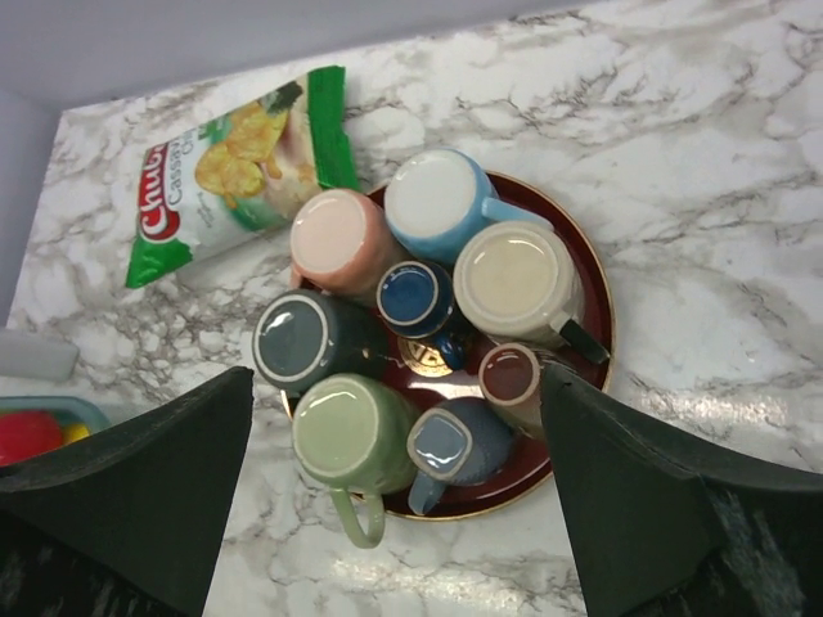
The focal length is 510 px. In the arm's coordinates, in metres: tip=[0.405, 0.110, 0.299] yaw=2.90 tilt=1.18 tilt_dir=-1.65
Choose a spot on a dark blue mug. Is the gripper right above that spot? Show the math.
Dark blue mug: pixel (418, 307)
Going straight down, the gripper lands at: (522, 417)
Offset right in the image ~ -0.071 m
Offset up in the image ~ 0.082 m
Image right, in the arm's axes = (cos(yaw), sin(yaw)) = (cos(2.90), sin(2.90)) = (-0.971, 0.239)
Image up, in the arm's axes = (-sin(yaw), cos(yaw)) = (-0.239, -0.971)
Move = offset right * image right + offset up * image up = -0.071 * (-0.971, 0.239) + 0.082 * (-0.239, -0.971) = (0.049, -0.097) m
Target = tip + move = (0.405, 0.110) + (0.049, -0.097) = (0.454, 0.013) m
Distance to move = sqrt(0.049**2 + (-0.097)**2) = 0.109 m
Lined up (within 0.02 m)? 0.109 >= 0.02, so no
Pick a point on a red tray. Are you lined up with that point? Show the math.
Red tray: pixel (418, 373)
Going straight down, the gripper lands at: (522, 417)
Offset right in the image ~ -0.104 m
Offset up in the image ~ 0.047 m
Image right, in the arm's axes = (cos(yaw), sin(yaw)) = (cos(2.90), sin(2.90)) = (-0.971, 0.239)
Image up, in the arm's axes = (-sin(yaw), cos(yaw)) = (-0.239, -0.971)
Move = offset right * image right + offset up * image up = -0.104 * (-0.971, 0.239) + 0.047 * (-0.239, -0.971) = (0.090, -0.070) m
Target = tip + move = (0.405, 0.110) + (0.090, -0.070) = (0.495, 0.040) m
Distance to move = sqrt(0.090**2 + (-0.070)**2) = 0.114 m
Lined up (within 0.02 m)? 0.114 >= 0.02, so no
